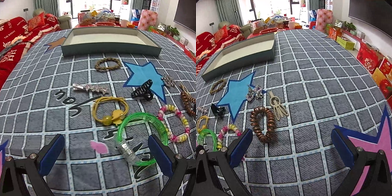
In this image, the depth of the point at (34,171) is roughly 0.045 meters.
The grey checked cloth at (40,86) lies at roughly 0.189 meters from the camera.
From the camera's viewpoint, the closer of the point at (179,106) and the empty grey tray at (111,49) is the point at (179,106).
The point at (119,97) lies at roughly 0.165 meters from the camera.
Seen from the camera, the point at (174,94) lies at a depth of 0.169 meters.
